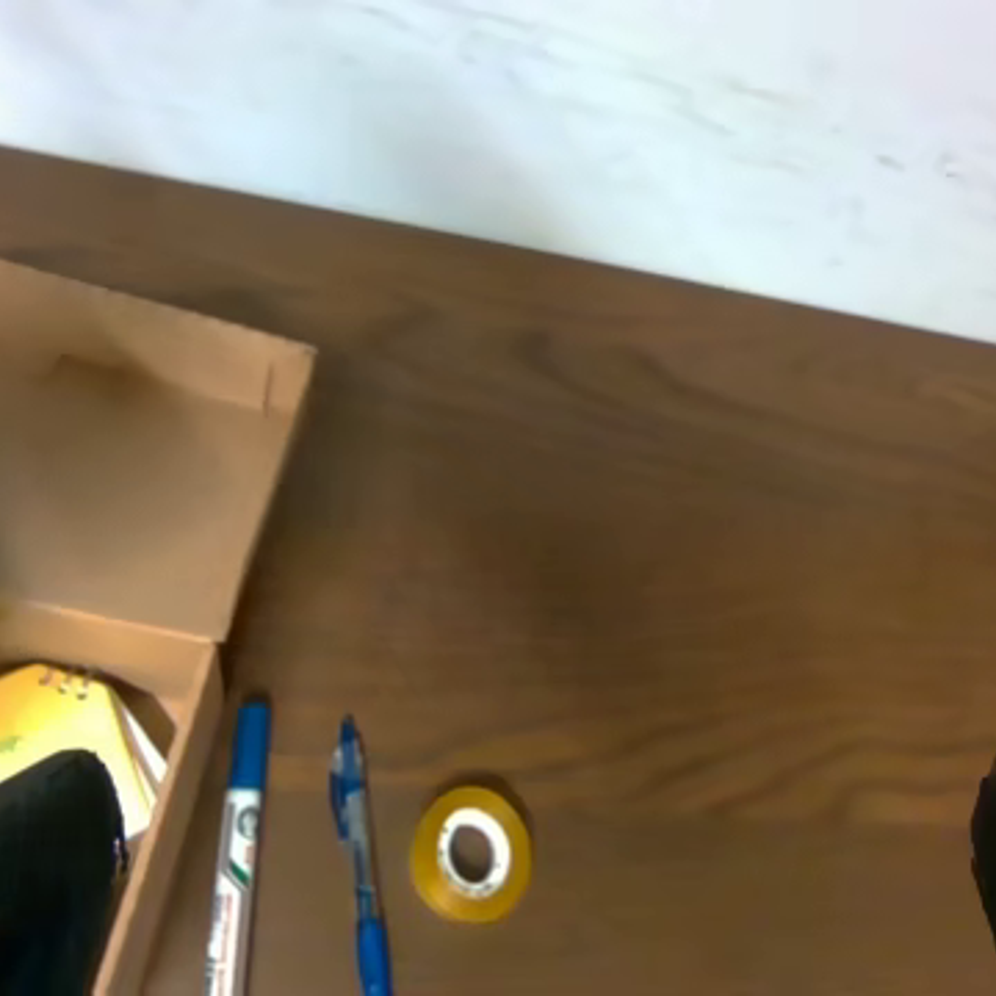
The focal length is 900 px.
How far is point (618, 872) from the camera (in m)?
0.435
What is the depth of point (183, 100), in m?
0.497
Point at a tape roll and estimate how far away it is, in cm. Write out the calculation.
Position in the image: (471, 900)
Endpoints: (470, 787), (470, 922)
Apparent span = 922 - 787 = 135 px
Real span: about 5.8 cm
Distance from the camera = focal length * real span / apparent span = 900 * 5.8 / 135 = 38.7 cm
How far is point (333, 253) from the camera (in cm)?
55.0
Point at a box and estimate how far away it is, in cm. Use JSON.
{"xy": [95, 405], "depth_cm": 39.6}
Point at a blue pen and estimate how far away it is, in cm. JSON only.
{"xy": [347, 787], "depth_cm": 41.4}
